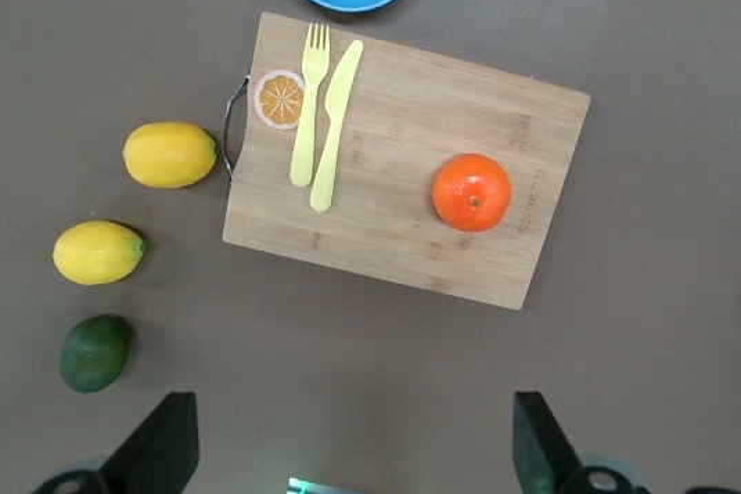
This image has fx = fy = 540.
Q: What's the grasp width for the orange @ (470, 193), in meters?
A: 0.07 m
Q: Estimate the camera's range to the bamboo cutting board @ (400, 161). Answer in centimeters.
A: 54 cm
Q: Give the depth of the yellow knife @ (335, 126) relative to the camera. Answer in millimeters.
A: 532 mm
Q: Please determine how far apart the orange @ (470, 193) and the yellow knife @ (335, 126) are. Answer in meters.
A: 0.15 m
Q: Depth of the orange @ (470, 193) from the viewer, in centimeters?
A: 49 cm
